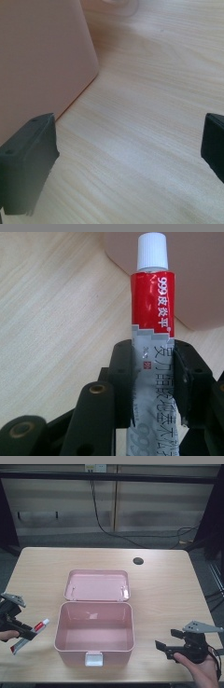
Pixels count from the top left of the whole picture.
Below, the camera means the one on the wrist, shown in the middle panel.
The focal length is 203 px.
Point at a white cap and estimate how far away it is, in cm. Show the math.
Pixel: (151, 250)
Edge pixels: (137, 252), (166, 252)
Span in the image = 166 - 137 = 29 px
True span: about 1.4 cm
Depth = focal length * true span / span in the image = 203 * 1.4 / 29 = 9.8 cm
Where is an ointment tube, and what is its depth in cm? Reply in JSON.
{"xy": [152, 320], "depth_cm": 9.4}
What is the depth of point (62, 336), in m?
0.19
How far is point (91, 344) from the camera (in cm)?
19.6
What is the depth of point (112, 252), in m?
0.20
